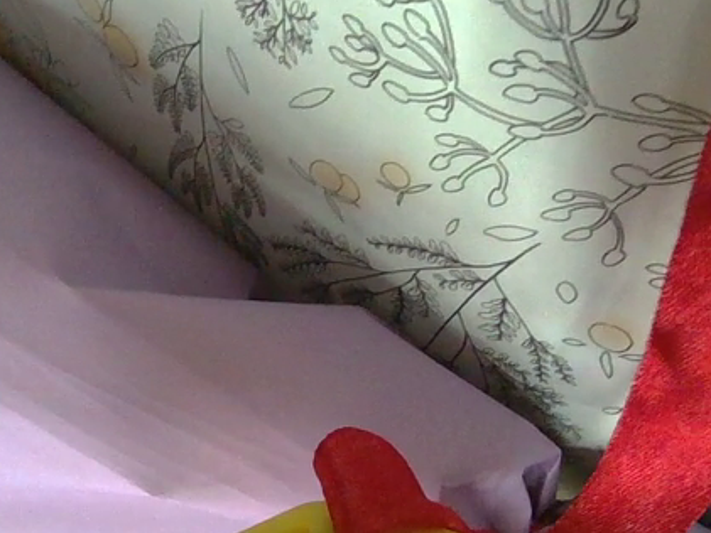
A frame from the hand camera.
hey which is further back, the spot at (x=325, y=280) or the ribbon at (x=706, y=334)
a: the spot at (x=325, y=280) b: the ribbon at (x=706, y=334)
a
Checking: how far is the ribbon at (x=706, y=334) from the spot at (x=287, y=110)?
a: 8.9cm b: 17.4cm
a
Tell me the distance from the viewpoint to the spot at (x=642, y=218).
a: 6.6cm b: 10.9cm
b
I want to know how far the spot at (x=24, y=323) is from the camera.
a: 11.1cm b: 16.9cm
a
